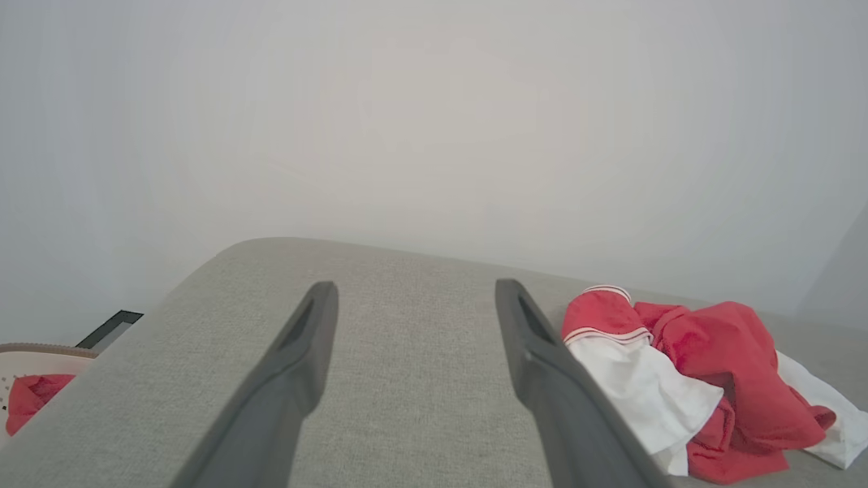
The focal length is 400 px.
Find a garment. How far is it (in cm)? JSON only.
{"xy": [663, 402], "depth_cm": 26.2}
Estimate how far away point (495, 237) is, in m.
0.710
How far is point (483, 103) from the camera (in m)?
0.615
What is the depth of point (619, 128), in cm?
62.1
